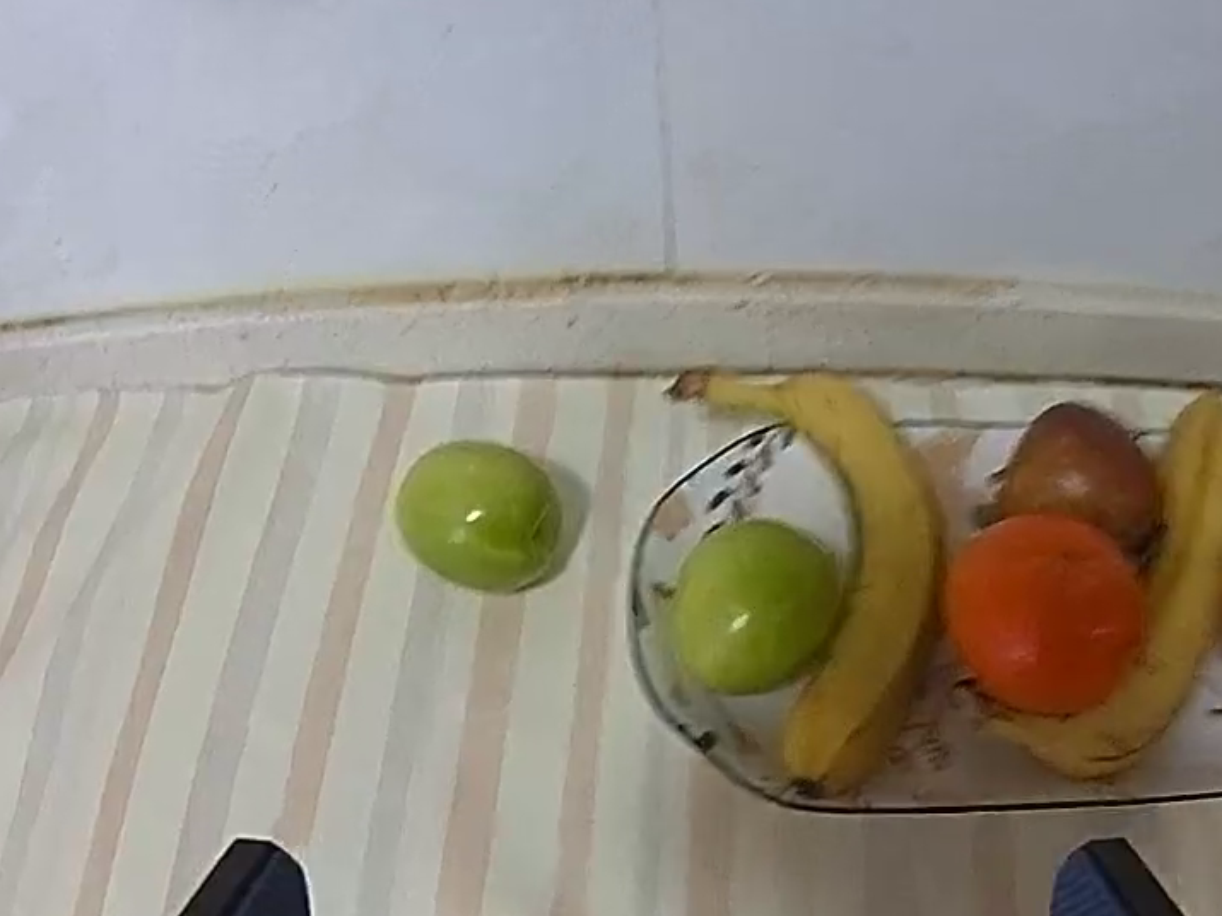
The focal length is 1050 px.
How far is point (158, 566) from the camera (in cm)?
40.4
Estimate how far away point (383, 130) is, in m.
0.36
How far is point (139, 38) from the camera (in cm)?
31.5
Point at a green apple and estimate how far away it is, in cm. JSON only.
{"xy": [756, 595], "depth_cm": 32.8}
